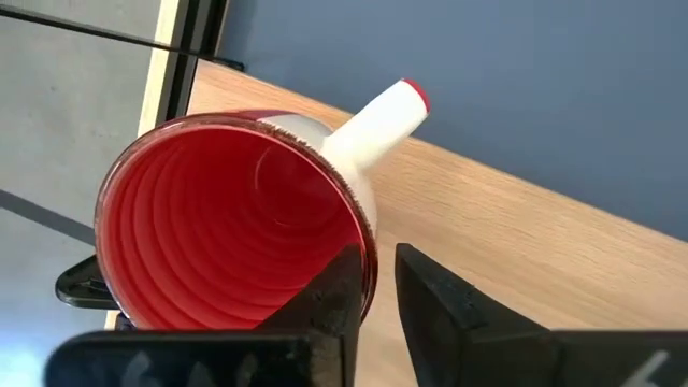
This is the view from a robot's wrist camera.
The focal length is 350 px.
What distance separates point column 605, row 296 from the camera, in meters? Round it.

Estimated at 0.21 meters.

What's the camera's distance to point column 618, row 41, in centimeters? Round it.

It's 21 centimeters away.

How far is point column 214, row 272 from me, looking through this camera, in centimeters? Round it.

Approximately 14 centimeters.

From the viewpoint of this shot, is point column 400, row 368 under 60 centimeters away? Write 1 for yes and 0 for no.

1

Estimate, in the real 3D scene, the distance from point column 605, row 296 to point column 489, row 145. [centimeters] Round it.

approx 12 centimeters

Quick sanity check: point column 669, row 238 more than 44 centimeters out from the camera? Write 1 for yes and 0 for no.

0

